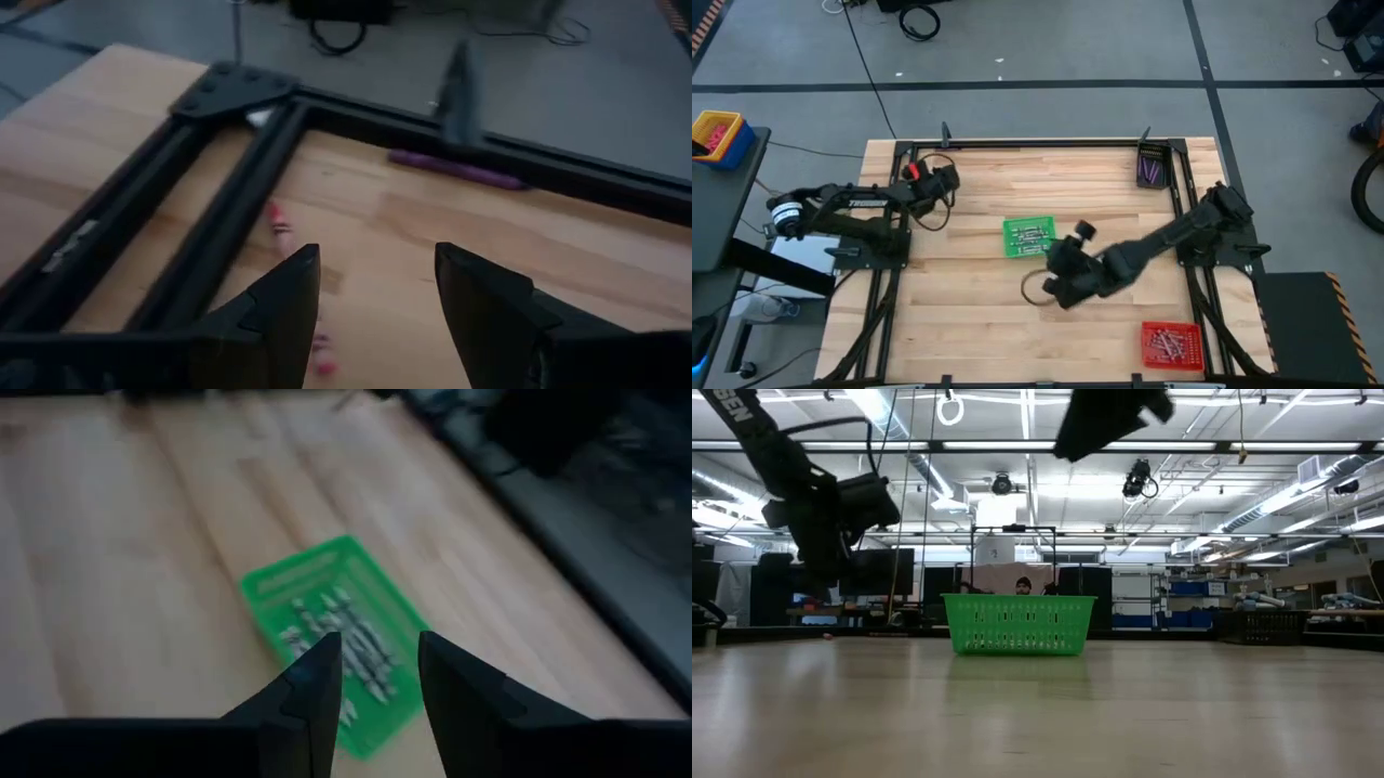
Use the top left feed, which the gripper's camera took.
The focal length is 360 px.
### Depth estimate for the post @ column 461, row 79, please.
Somewhere near 23.1 centimeters.

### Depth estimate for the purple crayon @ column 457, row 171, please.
Somewhere near 22.4 centimeters.

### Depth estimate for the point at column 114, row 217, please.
Somewhere near 16.1 centimeters.

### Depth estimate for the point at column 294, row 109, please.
Somewhere near 22.7 centimeters.

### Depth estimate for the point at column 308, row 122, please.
Somewhere near 23.3 centimeters.

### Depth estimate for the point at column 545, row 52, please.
Somewhere near 207.3 centimeters.

